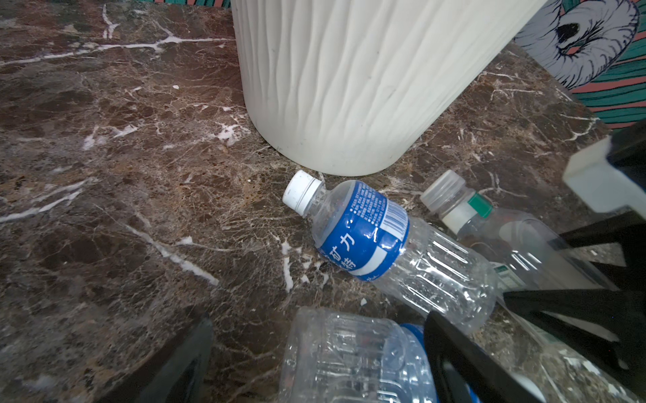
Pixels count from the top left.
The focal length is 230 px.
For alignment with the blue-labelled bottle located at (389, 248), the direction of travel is right.
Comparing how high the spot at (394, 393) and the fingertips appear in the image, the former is lower.
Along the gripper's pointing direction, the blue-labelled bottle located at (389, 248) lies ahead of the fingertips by 2.3 inches.
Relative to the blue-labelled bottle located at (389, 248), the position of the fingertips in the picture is lower.
